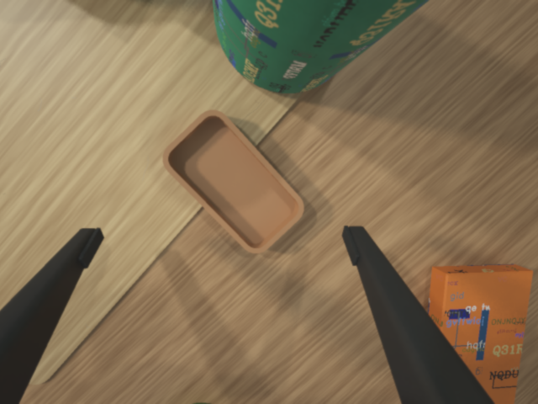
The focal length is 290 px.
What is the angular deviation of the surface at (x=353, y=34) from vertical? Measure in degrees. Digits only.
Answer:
0
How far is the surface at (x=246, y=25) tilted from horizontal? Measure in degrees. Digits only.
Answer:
90
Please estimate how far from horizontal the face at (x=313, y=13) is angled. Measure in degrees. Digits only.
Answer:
90
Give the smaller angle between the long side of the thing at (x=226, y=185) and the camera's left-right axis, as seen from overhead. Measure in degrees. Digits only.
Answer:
47
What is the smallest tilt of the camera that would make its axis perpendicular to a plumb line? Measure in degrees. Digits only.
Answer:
78
